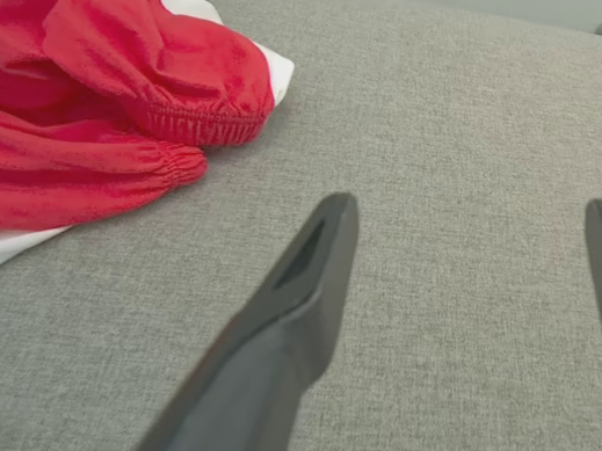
1. Please tell me the depth of the point at 411,326 as seen from the camera.
It's roughly 21.8 centimetres from the lens.
2. Estimate depth: the point at 272,34.
About 34.9 centimetres.
3. quick check: the point at 176,361 or the point at 556,168 closer to cam?
Should be the point at 176,361.
4. Quick check: how far is the point at 176,361 from the point at 411,326?
Estimated: 8.3 centimetres.
5. Straight-line distance, the point at 272,34 to the point at 238,114?
About 11.7 centimetres, straight-line.
6. Work out how far the point at 329,181 is from the camera's viewpoint.
Its depth is about 26.5 centimetres.
